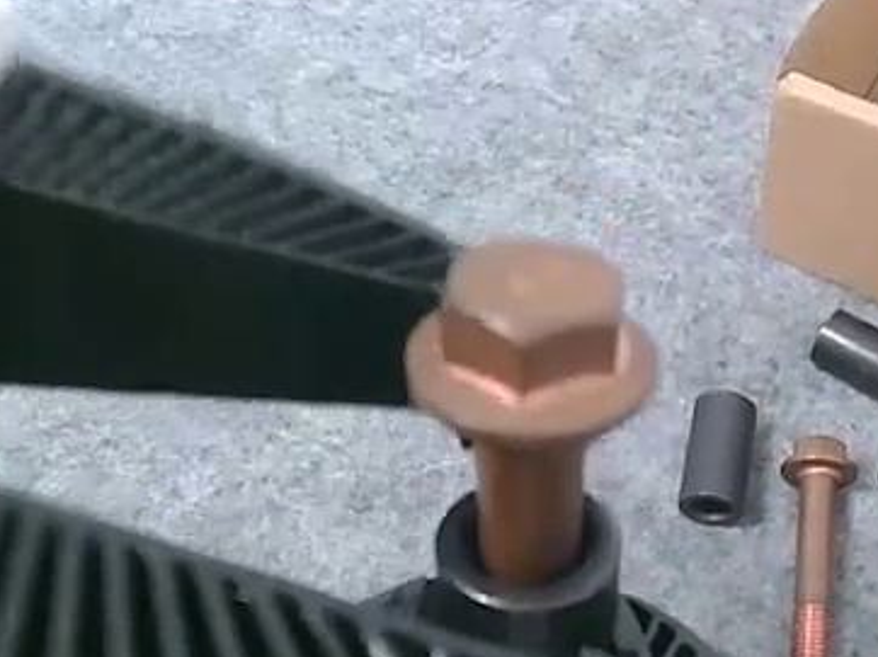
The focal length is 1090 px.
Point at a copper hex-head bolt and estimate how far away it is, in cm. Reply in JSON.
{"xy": [520, 376], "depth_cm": 8.2}
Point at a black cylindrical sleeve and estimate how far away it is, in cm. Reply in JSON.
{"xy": [527, 621], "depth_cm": 10.4}
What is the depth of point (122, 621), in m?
0.068
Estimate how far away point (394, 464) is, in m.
0.317
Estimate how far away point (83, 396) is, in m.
0.334
